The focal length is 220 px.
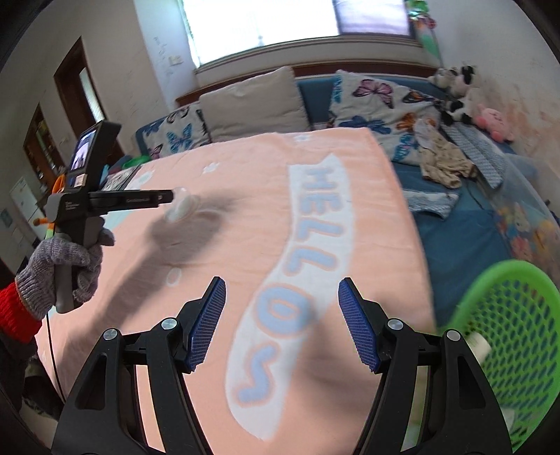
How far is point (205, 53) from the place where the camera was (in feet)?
4.940

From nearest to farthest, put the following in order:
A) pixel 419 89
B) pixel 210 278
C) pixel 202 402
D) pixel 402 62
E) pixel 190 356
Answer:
pixel 190 356, pixel 202 402, pixel 210 278, pixel 419 89, pixel 402 62

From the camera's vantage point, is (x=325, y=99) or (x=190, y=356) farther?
(x=325, y=99)

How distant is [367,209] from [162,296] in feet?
0.907

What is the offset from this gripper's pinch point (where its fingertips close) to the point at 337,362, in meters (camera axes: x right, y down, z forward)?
(0.043, 0.073, 0.015)

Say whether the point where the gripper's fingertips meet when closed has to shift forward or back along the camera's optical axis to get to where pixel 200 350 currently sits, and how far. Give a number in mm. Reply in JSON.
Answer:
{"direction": "back", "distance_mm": 57}

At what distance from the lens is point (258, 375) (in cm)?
14.8

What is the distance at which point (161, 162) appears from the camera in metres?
0.570

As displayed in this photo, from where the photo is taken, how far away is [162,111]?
135.3 cm

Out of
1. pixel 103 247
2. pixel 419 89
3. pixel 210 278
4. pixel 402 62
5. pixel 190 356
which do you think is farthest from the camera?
pixel 402 62

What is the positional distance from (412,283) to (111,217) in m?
0.607

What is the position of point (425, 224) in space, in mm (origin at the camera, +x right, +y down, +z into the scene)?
(448, -2, 569)

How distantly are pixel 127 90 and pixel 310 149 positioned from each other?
1.872 meters

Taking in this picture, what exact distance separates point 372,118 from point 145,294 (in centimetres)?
109.2

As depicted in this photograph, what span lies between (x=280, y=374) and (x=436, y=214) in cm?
69.6

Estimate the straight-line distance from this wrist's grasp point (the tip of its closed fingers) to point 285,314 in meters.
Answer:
0.073

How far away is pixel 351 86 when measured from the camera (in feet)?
2.868

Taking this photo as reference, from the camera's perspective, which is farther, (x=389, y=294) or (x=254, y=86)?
(x=254, y=86)

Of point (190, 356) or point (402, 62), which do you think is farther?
point (402, 62)

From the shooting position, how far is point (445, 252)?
19.12 inches

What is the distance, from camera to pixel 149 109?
1331 millimetres

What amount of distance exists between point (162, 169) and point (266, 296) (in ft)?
1.658

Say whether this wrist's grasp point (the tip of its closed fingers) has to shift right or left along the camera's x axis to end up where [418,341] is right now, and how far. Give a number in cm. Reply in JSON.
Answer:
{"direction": "right", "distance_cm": 5.0}

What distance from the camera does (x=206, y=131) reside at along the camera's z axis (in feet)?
3.903

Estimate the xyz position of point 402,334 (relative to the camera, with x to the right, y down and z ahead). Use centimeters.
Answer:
(4.6, 4.1, 6.5)

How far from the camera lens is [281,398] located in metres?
0.131

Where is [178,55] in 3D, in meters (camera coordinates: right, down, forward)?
(-0.917, -1.511, 1.300)
